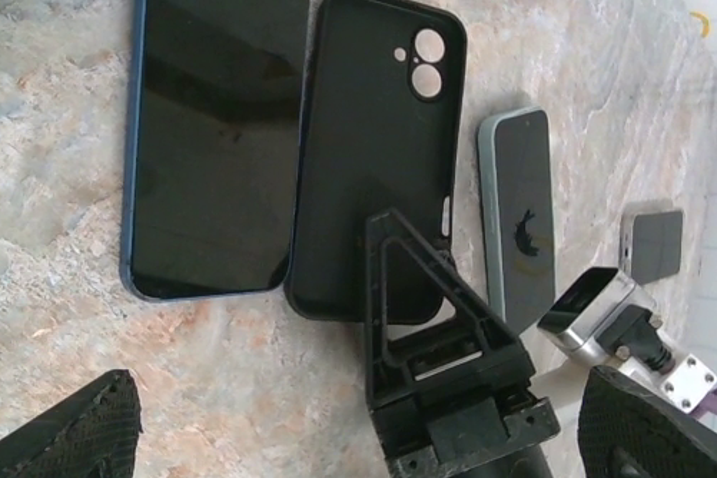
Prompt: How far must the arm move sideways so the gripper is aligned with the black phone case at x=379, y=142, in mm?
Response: Roughly 12 millimeters right for the black phone case at x=379, y=142.

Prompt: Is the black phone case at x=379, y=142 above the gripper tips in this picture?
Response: Yes.

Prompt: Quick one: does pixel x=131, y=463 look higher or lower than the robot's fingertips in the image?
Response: In the image, pixel x=131, y=463 appears lower than the robot's fingertips.

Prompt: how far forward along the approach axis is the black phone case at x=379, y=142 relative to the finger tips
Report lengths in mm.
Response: Still 191 millimeters.

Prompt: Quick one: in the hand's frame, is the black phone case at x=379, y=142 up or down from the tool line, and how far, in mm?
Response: The up/down move of the end effector in its own frame that lines it up with the black phone case at x=379, y=142 is 27 millimeters down.

